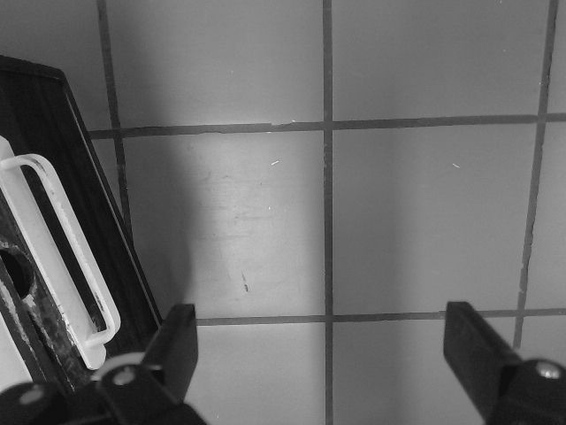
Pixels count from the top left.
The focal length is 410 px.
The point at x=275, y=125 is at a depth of 458 millimetres.
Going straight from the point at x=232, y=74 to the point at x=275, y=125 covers 71 millimetres.
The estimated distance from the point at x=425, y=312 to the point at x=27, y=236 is 429 millimetres.
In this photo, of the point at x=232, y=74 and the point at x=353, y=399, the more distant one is the point at x=353, y=399.
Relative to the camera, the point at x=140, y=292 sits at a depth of 474 millimetres.
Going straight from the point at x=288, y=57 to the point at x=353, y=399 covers 428 millimetres.
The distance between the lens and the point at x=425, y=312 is 510 millimetres.
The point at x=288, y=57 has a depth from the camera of 442 millimetres.
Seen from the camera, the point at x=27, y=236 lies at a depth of 311 millimetres.
